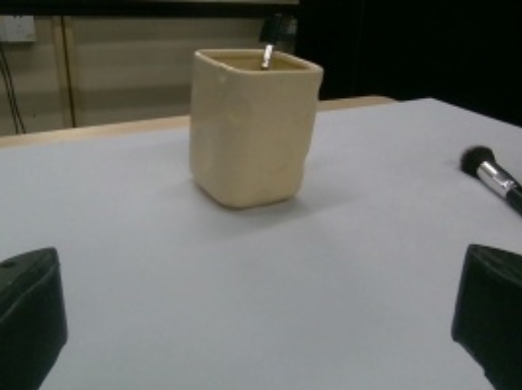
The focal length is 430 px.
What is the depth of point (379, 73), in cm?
144.7
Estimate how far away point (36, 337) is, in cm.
8.0
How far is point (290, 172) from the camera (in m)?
0.344
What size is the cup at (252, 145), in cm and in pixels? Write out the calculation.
Physical size ≈ 13.4 cm
Endpoints: (248, 206), (259, 51)
Size in pixels = √((259 − 248)² + (206 − 51)²) = 155 px
